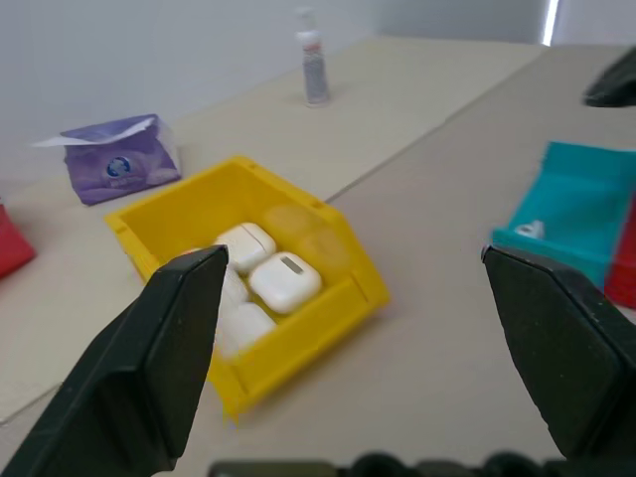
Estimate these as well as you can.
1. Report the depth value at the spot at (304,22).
Approx. 512 millimeters.
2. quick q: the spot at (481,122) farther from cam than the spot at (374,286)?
Yes.
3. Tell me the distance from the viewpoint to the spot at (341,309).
Approx. 228 millimeters.
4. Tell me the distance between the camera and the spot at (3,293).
Approx. 349 millimeters.
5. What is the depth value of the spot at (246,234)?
Approx. 309 millimeters.
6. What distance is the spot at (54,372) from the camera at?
Approx. 264 millimeters.
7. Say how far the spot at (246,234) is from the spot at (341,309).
Approx. 116 millimeters.
